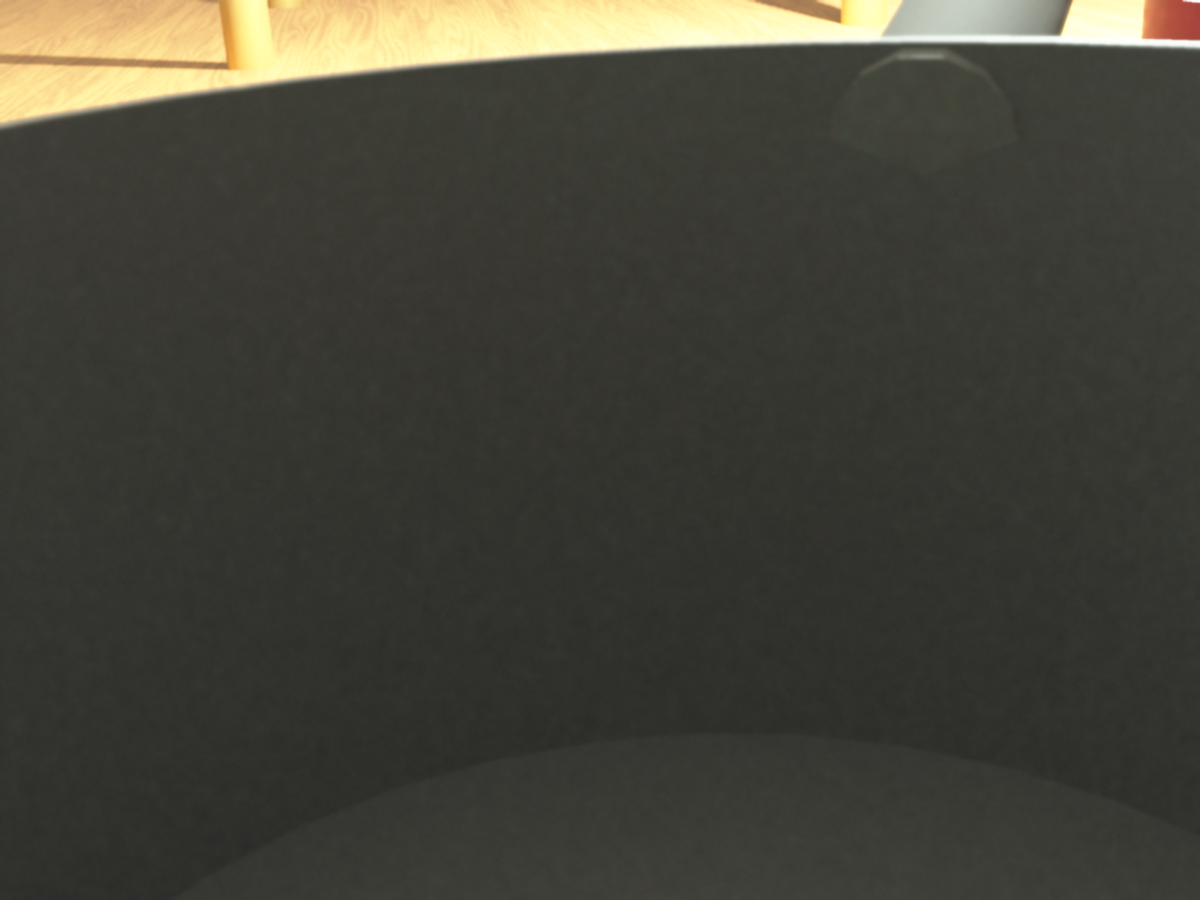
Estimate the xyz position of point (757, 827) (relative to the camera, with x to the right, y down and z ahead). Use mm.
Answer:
(19, 46, 188)

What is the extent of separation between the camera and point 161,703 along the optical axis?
0.17 metres

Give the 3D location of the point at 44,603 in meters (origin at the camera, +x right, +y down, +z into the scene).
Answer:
(-0.058, 0.016, 0.160)

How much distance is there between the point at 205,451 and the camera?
0.565 ft

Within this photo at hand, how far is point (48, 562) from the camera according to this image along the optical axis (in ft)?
0.52

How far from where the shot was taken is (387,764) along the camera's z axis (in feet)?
0.65

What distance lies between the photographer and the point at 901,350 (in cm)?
18.4

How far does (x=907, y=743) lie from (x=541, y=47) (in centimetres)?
78.9

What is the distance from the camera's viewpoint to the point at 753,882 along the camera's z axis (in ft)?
0.58

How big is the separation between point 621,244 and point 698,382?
0.02m

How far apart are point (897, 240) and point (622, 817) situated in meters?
0.08

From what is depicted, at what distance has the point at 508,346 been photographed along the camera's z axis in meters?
0.19

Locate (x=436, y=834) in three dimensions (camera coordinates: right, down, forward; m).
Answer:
(-0.020, 0.048, 0.190)

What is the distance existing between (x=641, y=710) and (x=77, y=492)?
0.268ft

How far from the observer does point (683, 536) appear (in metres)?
0.20

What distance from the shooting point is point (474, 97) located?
17.6 centimetres

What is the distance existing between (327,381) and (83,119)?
41 mm

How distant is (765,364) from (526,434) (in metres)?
0.03
